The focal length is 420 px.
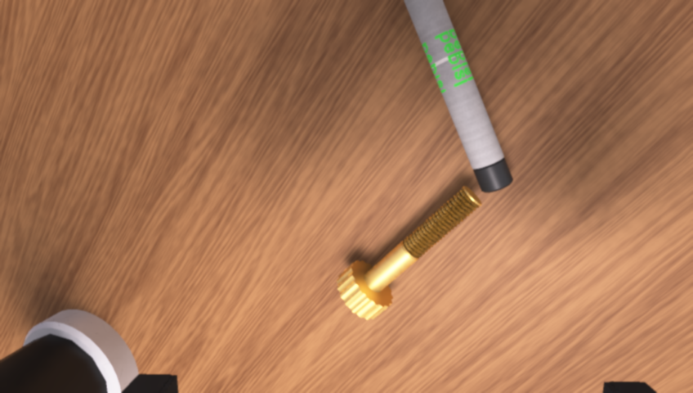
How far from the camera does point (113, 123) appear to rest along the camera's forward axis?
25.5 cm

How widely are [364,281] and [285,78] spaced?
0.111 m

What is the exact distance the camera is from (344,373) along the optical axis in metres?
0.254

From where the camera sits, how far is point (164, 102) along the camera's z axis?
0.240m

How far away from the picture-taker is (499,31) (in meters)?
0.182

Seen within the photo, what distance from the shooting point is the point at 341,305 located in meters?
0.242

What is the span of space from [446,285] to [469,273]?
1.4 cm

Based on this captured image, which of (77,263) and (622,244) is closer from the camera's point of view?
(622,244)

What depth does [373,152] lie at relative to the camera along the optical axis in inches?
8.35

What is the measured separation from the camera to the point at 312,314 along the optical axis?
24.9 cm

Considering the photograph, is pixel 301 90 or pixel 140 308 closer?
pixel 301 90

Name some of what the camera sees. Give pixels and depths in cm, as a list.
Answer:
- marker (460, 93): 17.9 cm
- bolt (373, 282): 20.9 cm

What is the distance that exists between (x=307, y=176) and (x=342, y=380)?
0.128m

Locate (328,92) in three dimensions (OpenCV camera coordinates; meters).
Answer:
(-0.009, -0.052, 0.211)

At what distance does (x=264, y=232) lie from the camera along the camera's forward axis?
244 millimetres

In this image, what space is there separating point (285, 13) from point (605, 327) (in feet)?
0.714

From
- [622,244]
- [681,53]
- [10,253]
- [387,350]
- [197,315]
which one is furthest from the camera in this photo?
[10,253]

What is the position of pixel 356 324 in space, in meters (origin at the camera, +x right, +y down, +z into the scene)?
(0.006, 0.074, 0.242)
